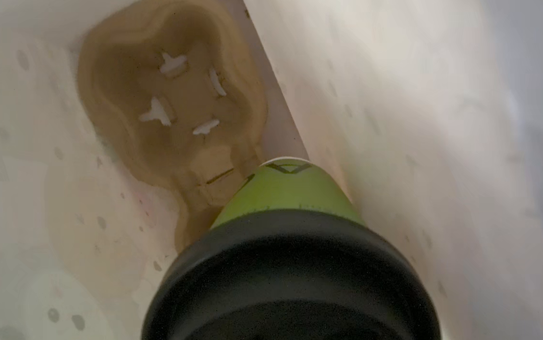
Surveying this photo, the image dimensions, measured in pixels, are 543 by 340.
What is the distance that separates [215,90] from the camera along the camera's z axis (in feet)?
0.727

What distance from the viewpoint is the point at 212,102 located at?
0.728ft

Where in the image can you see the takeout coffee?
(287, 194)

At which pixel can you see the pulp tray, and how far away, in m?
(172, 94), 0.223 m

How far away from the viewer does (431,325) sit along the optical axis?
0.076 meters

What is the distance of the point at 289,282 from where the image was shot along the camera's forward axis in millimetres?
68
